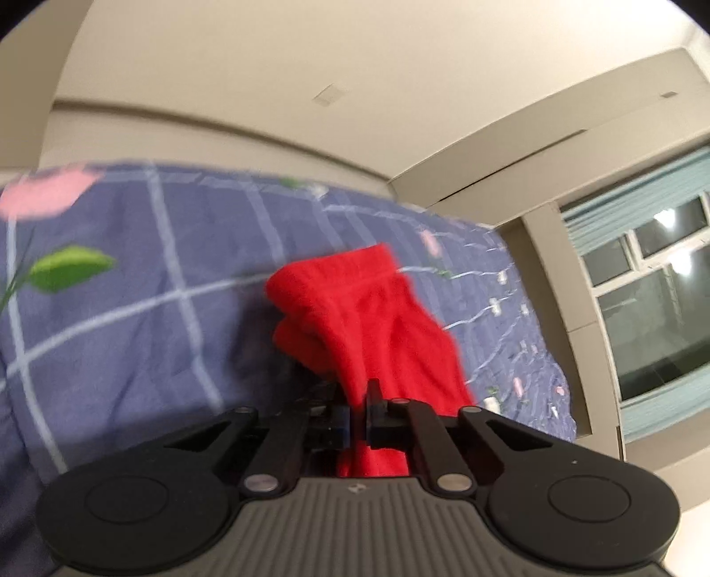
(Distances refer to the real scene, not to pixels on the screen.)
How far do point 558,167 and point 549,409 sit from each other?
50.85 inches

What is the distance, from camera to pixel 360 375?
5.02 inches

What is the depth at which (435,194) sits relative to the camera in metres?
1.78

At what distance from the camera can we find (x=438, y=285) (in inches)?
13.33

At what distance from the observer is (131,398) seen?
82 millimetres

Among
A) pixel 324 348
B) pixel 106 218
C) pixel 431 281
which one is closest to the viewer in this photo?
pixel 106 218

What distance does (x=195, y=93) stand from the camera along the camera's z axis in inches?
28.93

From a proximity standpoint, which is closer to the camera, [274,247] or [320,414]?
[320,414]

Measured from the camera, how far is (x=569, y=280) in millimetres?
1487

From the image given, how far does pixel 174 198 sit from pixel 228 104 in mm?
1002

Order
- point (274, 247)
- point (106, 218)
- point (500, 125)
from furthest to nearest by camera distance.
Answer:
point (500, 125), point (274, 247), point (106, 218)

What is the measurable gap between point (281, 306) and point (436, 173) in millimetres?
1859

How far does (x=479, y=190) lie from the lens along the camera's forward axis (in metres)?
1.66

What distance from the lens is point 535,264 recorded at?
5.667ft

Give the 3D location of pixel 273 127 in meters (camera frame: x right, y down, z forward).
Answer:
(-0.315, -0.672, 1.060)

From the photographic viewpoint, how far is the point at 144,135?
706 millimetres

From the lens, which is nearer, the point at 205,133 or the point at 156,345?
the point at 156,345

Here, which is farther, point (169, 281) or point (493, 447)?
point (169, 281)

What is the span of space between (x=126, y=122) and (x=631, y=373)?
326.2 cm

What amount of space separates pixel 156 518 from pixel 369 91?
4.332 ft

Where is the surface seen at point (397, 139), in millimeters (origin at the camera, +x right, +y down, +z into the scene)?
(188, -828, 1455)

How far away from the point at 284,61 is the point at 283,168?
0.46 m

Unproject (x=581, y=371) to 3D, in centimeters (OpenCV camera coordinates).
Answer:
(123.1, 34.5, 150.3)
